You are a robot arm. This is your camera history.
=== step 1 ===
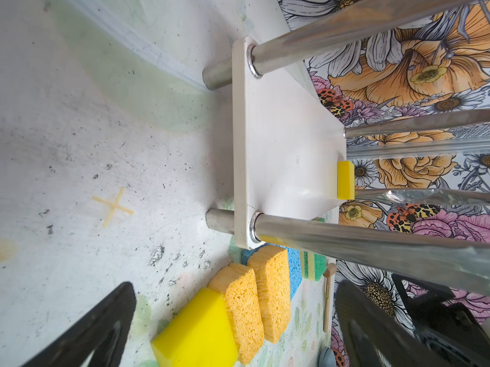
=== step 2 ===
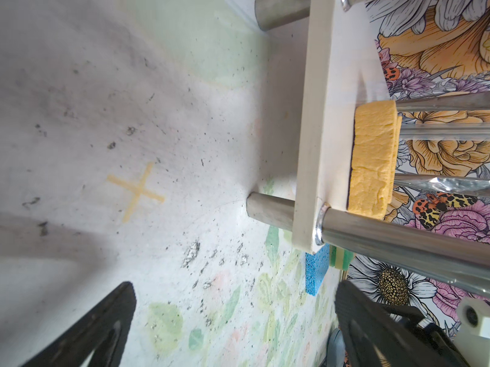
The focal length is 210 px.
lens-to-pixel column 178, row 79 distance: 120 mm
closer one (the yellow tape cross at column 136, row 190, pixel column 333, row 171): the yellow tape cross at column 136, row 190
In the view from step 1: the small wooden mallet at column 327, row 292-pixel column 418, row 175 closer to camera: the small wooden mallet at column 327, row 292
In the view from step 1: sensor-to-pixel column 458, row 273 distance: 123 mm
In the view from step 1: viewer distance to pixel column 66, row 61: 135 mm
